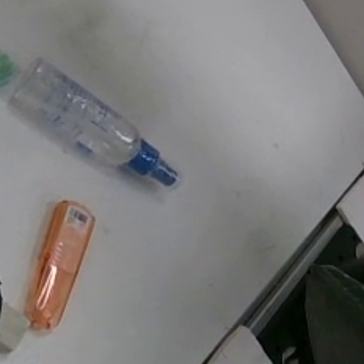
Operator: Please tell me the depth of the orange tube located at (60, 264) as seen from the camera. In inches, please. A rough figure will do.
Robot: 15 in
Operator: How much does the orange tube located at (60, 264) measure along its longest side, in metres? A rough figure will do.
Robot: 0.08 m
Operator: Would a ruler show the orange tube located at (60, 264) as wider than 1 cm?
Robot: Yep
